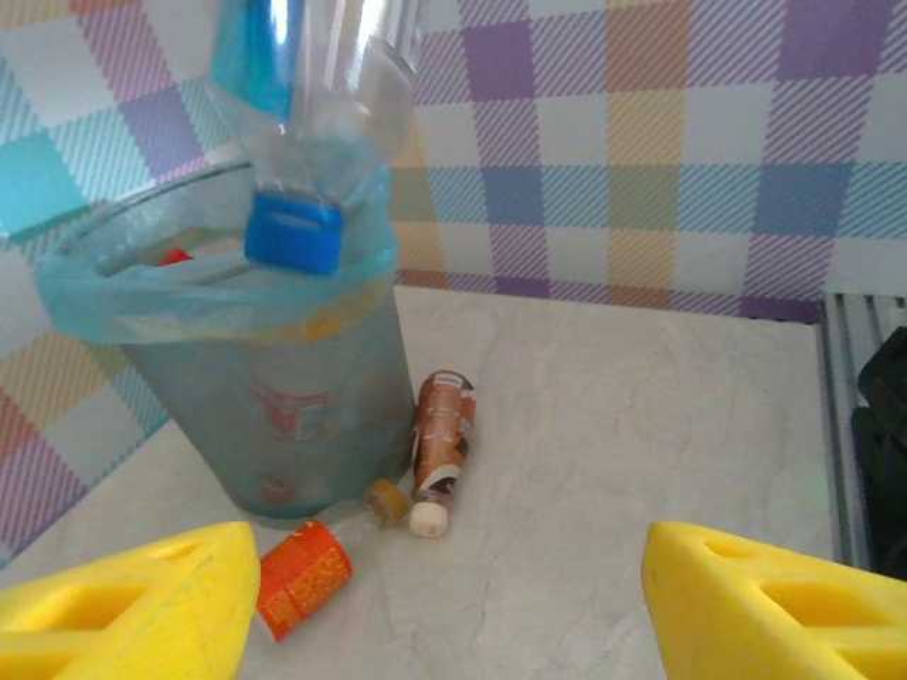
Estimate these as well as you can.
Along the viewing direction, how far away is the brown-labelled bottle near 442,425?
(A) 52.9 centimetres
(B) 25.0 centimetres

(A)

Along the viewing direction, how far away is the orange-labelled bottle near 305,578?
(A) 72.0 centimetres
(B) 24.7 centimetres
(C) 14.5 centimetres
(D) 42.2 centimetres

(D)

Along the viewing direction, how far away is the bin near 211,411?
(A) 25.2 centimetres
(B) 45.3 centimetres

(B)

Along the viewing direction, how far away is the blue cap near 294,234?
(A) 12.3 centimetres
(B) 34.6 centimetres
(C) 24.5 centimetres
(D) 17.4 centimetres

(D)

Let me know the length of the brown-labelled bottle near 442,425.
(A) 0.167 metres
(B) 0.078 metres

(A)

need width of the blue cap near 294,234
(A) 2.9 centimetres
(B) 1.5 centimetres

(A)

